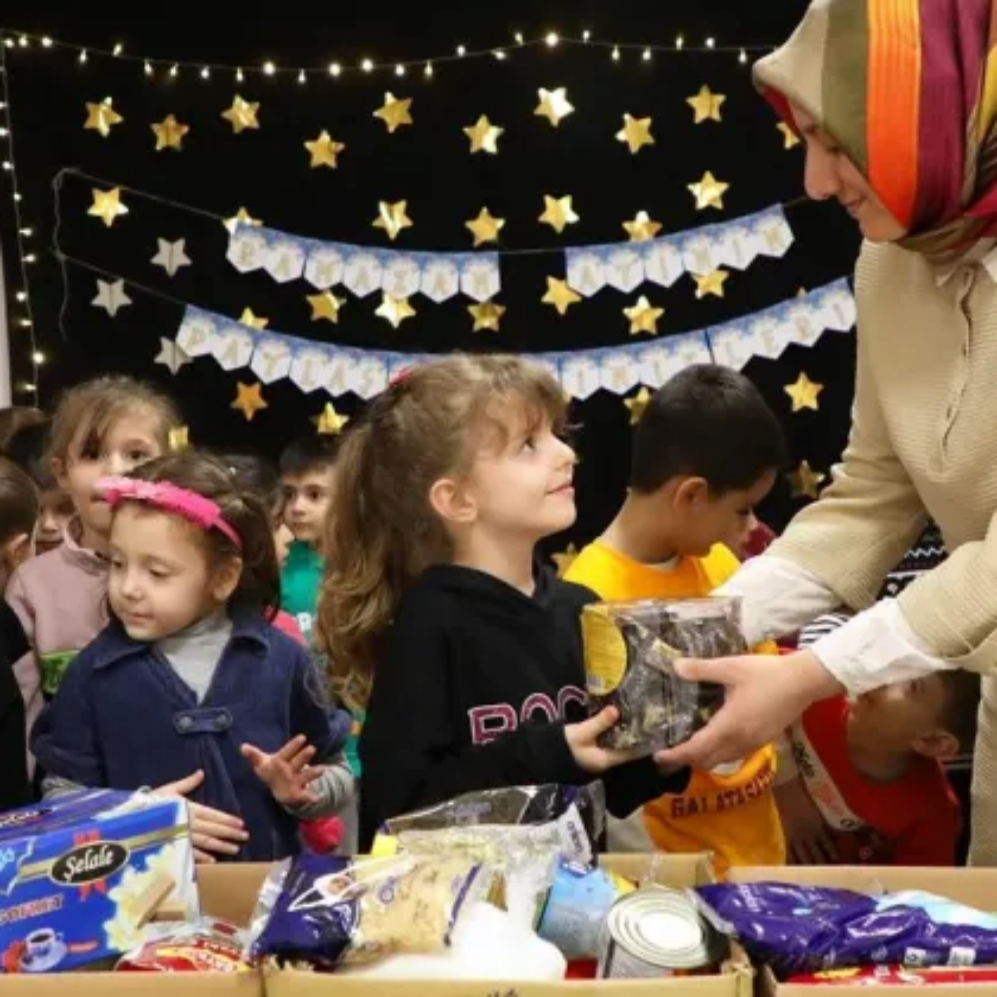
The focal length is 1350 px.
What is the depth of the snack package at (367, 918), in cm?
101.2
